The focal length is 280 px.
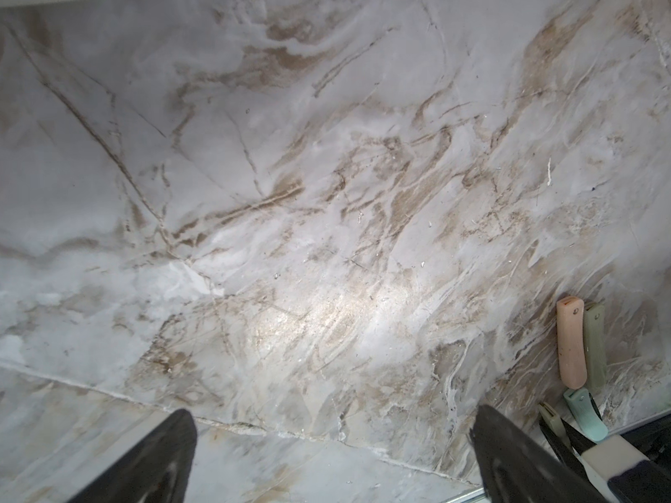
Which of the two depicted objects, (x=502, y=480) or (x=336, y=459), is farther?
(x=336, y=459)

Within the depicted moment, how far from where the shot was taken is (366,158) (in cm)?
17.2

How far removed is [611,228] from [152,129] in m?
0.34

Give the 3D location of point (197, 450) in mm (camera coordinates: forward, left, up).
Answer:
(202, 101, -137)

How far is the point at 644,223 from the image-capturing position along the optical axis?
0.24m

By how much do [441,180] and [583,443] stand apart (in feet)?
0.89

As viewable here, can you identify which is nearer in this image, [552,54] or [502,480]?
[502,480]

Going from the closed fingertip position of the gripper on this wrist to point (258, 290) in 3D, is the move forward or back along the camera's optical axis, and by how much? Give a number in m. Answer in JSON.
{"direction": "forward", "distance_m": 0.085}

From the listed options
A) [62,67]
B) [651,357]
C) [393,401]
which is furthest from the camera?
[651,357]

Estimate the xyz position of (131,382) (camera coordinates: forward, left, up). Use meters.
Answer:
(0.176, 0.130, -0.078)

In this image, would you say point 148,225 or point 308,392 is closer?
point 148,225

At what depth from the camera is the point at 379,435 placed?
242 mm

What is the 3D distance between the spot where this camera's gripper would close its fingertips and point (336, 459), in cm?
18.3

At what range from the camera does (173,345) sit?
17.5 cm

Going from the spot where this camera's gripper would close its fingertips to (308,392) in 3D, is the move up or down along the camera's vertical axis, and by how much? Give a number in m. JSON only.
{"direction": "down", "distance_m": 0.047}

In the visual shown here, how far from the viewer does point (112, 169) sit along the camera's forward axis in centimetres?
14.3

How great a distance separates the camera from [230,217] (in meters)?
0.16

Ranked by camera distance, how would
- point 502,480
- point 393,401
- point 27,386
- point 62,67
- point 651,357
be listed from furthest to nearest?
point 651,357 > point 393,401 > point 27,386 > point 62,67 > point 502,480

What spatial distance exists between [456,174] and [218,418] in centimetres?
22.9

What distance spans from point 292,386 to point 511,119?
0.23 metres

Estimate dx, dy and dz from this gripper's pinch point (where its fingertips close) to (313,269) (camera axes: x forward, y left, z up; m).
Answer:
(0.090, 0.014, 0.042)

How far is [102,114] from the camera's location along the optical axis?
0.14 m

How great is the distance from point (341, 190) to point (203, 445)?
7.76 inches

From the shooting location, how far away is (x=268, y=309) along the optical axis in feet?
0.60

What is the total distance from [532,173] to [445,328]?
0.12 meters

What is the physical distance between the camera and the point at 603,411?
1.035 feet

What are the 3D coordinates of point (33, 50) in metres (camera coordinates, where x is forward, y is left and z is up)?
(0.124, 0.130, 0.081)
